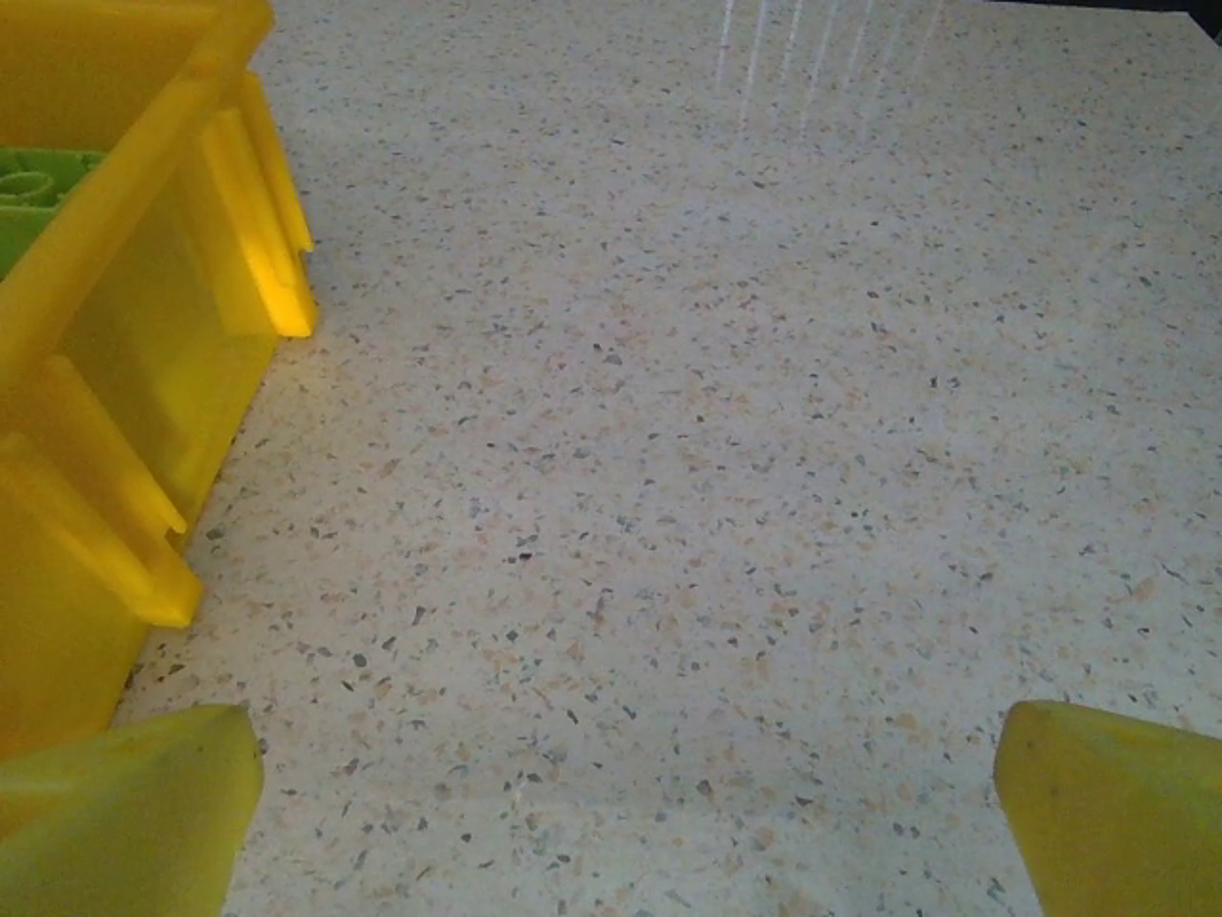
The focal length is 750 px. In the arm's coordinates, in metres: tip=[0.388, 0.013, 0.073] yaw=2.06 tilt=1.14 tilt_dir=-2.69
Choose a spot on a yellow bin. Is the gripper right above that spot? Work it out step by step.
Yellow bin: at (155, 295)
Spot straight below the gripper: (603, 853)
Error right in the image ≈ -0.092 m
Error up in the image ≈ 0.087 m
Image right, in the arm's axes = (cos(yaw), sin(yaw)) = (cos(2.06), sin(2.06)) = (-0.470, 0.883)
Image up, in the arm's axes = (-sin(yaw), cos(yaw)) = (-0.883, -0.470)
Move = error right * image right + error up * image up = -0.092 * (-0.470, 0.883) + 0.087 * (-0.883, -0.470) = (-0.034, -0.122) m
Target = tip + move = (0.388, 0.013) + (-0.034, -0.122) = (0.354, -0.109) m
Length of the move = sqrt((-0.034)^2 + (-0.122)^2) = 0.127 m
Lined up (within 0.02 m)? 0.127 >= 0.02, so no
